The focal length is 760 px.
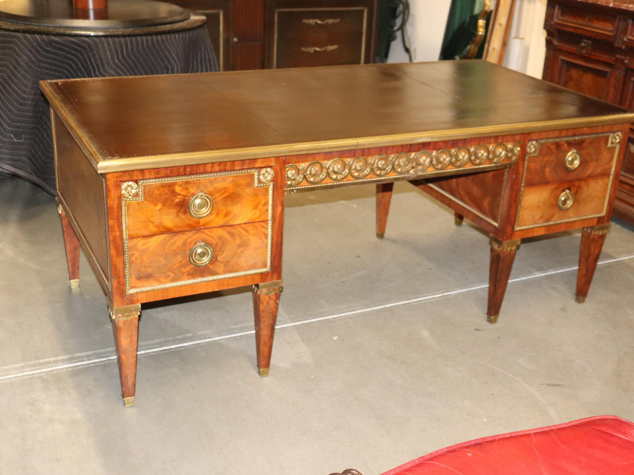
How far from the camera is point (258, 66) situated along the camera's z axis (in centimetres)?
472

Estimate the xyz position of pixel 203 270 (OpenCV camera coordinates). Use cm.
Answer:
(-28, 8, 185)

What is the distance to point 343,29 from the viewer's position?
16.0ft

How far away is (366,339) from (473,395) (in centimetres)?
39

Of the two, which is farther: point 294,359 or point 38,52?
point 38,52

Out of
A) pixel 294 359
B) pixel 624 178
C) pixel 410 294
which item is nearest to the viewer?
pixel 294 359

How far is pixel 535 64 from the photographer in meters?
3.98

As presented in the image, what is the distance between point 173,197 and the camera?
173 cm

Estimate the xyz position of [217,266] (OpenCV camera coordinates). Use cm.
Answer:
(-25, 7, 186)

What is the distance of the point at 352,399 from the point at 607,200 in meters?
1.04

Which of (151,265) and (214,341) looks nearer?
(151,265)

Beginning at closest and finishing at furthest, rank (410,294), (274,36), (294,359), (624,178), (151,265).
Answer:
(151,265), (294,359), (410,294), (624,178), (274,36)

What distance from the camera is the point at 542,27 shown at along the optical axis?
3850mm

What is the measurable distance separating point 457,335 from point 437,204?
1.09 metres

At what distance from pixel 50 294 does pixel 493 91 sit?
5.07ft

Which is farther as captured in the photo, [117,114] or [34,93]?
[34,93]

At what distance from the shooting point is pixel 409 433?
188cm

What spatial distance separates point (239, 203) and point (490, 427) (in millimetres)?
848

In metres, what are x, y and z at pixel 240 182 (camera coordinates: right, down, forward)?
(-0.18, -0.13, 1.78)

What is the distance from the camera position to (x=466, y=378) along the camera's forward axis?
2.10m

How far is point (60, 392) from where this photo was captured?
197 centimetres

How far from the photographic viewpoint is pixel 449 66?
8.75ft

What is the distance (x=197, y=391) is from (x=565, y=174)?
1.22 m
